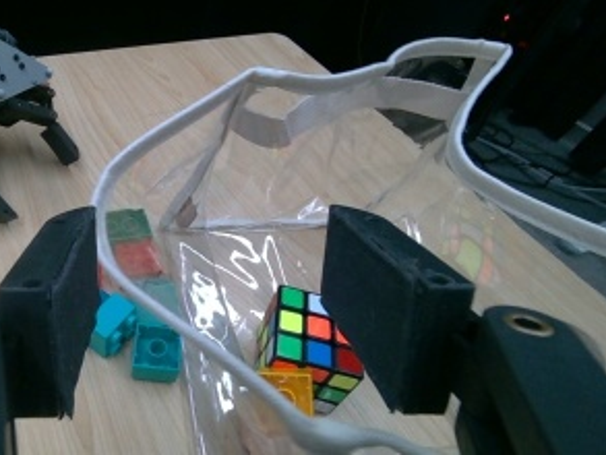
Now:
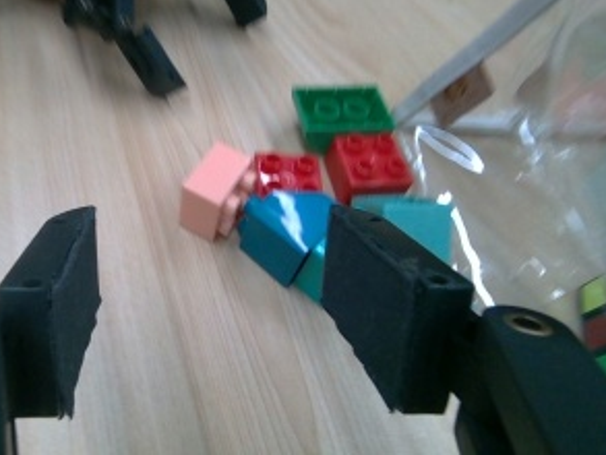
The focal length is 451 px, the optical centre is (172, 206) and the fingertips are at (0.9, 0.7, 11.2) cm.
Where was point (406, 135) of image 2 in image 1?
[161, 237]
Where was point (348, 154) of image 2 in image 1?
[121, 255]
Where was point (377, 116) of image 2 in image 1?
[142, 229]
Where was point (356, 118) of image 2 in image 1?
[129, 231]
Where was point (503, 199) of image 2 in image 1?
[223, 276]
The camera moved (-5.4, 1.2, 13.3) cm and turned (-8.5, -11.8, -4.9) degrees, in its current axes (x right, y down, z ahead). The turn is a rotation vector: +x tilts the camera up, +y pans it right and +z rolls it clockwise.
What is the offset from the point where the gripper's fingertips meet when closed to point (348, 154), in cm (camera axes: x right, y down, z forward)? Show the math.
In image 1: (121, 255)
Lens distortion: small
Without the rotation = (121, 255) rotated by (8.5, 11.8, 4.9) degrees = (213, 187)
Disparity in x = 213 - 348 = -135 px
Pixels from centre = 213 - 172 = 41 px
Depth = (focal length * move right - pixels from centre * move ahead) / disparity = (451 * (-5.4) - 41 * 13.3) / (-135) = (-2435.4 - 545.3) / (-135) = -2980.7 / (-135) = 22.1 cm
Right of the camera = (x - centre x) * depth / focal length = (348 - 172) * 22.1 / 451 = 8.6 cm
Down from the camera = (y - centre y) * depth / focal length = (154 - 206) * 22.1 / 451 = -2.5 cm
Offset = (right, down, depth) - fingertips = (8.6, -2.5, 22.1) - (0.9, 0.7, 11.2) = (7.7, -3.2, 10.9) cm
Between the fingers? no
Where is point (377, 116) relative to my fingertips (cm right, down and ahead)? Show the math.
In image 1: (142, 229)
Lens distortion: small
Without the rotation = (142, 229) rotated by (8.5, 11.8, 4.9) degrees = (236, 163)
Disparity in x = 236 - 377 = -141 px
Pixels from centre = 236 - 172 = 64 px
Depth = (focal length * move right - pixels from centre * move ahead) / disparity = (451 * (-5.4) - 64 * 13.3) / (-141) = (-2435.4 - 851.2) / (-141) = -3286.6 / (-141) = 23.3 cm
Right of the camera = (x - centre x) * depth / focal length = (377 - 172) * 23.3 / 451 = 10.6 cm
Down from the camera = (y - centre y) * depth / focal length = (116 - 206) * 23.3 / 451 = -4.6 cm
Offset = (right, down, depth) - fingertips = (10.6, -4.6, 23.3) - (0.9, 0.7, 11.2) = (9.7, -5.3, 12.1) cm
Between the fingers? no
